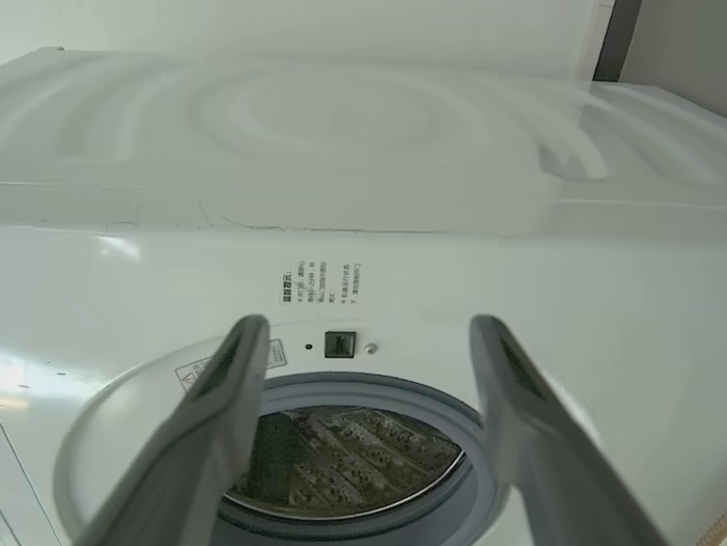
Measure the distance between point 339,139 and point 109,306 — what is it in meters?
0.239

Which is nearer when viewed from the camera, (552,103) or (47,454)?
(47,454)

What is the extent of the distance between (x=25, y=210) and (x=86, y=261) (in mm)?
45

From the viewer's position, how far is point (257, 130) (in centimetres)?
45.9

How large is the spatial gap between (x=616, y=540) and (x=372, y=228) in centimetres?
25.5

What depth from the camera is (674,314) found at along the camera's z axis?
36.2 cm

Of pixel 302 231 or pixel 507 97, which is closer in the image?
pixel 302 231

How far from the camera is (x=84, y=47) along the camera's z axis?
0.819 m

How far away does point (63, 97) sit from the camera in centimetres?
50.0

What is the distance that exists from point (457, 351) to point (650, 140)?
0.344m

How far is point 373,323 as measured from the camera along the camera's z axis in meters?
0.362

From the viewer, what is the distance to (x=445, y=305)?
1.100 feet

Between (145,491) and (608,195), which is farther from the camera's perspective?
(608,195)

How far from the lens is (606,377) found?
15.31 inches

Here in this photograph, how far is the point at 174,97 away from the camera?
0.538m

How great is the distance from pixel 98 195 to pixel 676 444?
50.4 cm

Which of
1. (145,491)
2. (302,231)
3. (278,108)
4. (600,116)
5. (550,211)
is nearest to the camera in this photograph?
(145,491)

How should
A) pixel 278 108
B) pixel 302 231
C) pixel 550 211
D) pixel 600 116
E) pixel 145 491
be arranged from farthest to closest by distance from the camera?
pixel 600 116 > pixel 278 108 > pixel 550 211 > pixel 302 231 > pixel 145 491

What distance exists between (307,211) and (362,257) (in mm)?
46

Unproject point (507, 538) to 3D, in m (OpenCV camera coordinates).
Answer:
(0.157, 0.290, 0.542)

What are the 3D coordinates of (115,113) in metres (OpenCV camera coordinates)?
(-0.224, -0.144, 0.465)

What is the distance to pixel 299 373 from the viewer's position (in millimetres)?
384

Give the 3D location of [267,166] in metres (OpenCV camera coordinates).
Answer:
(-0.072, -0.078, 0.382)
